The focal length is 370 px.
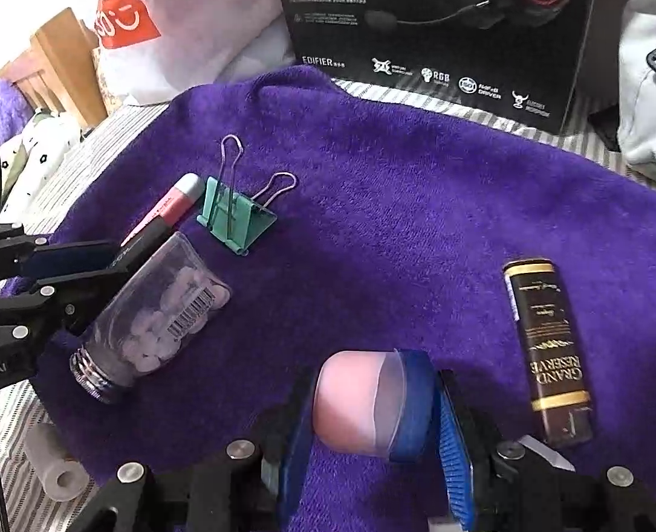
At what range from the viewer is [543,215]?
0.151 metres

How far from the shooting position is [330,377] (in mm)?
115

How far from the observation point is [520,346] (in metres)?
0.129

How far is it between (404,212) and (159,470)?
0.163 meters

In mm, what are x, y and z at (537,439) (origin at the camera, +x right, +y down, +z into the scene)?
(73, 62, 107)

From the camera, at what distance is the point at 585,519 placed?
0.171 feet

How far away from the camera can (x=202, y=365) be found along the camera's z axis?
155 millimetres

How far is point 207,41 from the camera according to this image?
0.794 feet

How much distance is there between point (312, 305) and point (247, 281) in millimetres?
36

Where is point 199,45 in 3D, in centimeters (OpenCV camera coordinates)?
(-10.5, -17.2, 24.3)

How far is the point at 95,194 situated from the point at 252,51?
0.166m

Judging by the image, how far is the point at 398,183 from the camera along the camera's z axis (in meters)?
0.184

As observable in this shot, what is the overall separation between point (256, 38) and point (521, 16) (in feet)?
0.660

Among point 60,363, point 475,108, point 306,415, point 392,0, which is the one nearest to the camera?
point 306,415

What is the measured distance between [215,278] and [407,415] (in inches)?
4.07

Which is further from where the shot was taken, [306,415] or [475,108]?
[475,108]

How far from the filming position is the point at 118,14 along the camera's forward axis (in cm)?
19.8

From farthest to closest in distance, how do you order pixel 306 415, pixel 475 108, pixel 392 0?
pixel 475 108 > pixel 392 0 > pixel 306 415

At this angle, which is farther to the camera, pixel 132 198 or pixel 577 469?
pixel 132 198

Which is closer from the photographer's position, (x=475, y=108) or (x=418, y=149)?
(x=418, y=149)

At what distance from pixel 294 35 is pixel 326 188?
0.153 metres

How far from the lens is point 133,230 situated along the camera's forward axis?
0.660ft

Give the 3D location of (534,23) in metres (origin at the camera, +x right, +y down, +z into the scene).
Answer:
(0.105, -0.134, 0.147)
